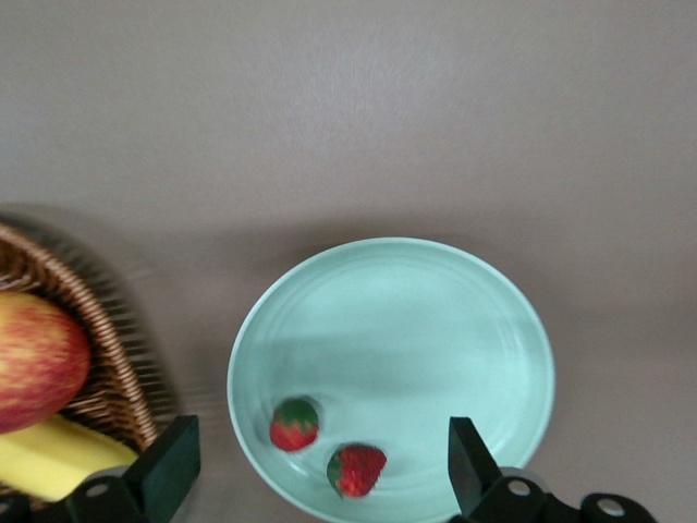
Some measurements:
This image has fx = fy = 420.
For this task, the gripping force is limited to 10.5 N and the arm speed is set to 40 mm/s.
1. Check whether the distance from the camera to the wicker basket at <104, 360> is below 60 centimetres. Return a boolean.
True
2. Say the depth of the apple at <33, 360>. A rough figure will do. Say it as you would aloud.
Twenty-one centimetres.
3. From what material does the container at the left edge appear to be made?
It appears to be made of woven wicker.
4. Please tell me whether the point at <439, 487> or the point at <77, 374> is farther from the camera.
The point at <439, 487>.
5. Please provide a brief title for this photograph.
Plate and Fruit Basket Beneath a Gripper
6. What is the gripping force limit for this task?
10.5 N
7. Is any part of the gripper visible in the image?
Yes, it is.
